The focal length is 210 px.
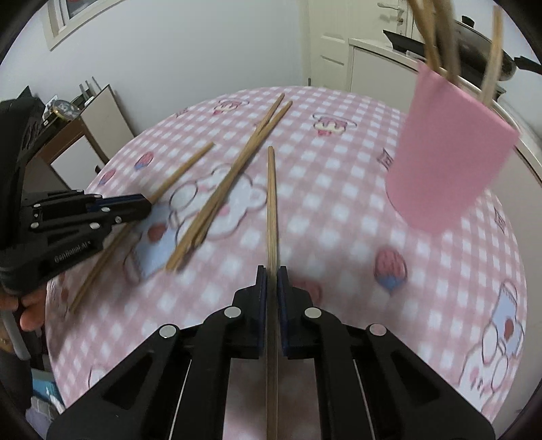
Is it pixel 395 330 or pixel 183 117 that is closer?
pixel 395 330

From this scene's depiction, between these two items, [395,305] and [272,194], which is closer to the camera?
[395,305]

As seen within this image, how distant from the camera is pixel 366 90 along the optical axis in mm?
410

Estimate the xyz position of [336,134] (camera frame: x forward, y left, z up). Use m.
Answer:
(0.204, -0.071, 0.093)

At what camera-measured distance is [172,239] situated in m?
0.151

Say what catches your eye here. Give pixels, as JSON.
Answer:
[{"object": "pink cup", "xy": [447, 155]}]

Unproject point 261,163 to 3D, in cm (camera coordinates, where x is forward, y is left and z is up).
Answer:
(18.7, 0.8, 5.2)

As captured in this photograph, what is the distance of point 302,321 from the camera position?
76 millimetres

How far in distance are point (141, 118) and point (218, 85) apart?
1.960 ft

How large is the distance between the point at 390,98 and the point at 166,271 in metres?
0.517

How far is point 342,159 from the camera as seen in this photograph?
181 millimetres

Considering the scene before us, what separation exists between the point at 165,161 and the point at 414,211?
245 millimetres

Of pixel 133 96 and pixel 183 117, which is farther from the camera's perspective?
pixel 133 96

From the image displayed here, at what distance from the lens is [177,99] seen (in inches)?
46.35

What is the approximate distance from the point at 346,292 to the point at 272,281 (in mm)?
47

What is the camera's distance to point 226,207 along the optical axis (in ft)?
0.535

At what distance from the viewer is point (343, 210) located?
0.496 feet

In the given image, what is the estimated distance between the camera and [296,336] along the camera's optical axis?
2.77 inches
